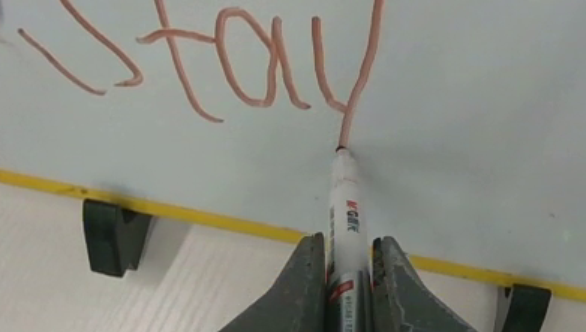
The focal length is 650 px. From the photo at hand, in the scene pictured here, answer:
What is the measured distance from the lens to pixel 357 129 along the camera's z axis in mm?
207

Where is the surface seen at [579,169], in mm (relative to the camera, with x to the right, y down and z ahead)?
(90, 1, 196)

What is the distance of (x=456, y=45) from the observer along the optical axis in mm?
183

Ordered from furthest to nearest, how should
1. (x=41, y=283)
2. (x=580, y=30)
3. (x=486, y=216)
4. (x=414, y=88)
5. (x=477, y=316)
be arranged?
(x=41, y=283) → (x=477, y=316) → (x=486, y=216) → (x=414, y=88) → (x=580, y=30)

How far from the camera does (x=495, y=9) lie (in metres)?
0.174

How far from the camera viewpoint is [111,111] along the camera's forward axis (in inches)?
8.88

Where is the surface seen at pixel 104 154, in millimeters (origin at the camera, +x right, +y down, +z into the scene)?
(-66, -4, 237)

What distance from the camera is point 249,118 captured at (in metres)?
0.214

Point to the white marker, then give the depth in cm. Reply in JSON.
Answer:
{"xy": [345, 226], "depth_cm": 14.5}

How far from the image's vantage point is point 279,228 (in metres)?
0.237

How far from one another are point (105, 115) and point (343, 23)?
9.1 centimetres

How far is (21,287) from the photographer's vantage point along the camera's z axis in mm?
271

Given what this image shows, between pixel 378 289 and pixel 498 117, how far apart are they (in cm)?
9.6

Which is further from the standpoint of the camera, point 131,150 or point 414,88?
point 131,150

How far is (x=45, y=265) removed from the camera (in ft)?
0.896

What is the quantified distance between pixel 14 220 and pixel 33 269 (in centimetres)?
2.4

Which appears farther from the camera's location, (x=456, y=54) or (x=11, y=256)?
(x=11, y=256)

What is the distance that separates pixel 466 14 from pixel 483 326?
0.130m
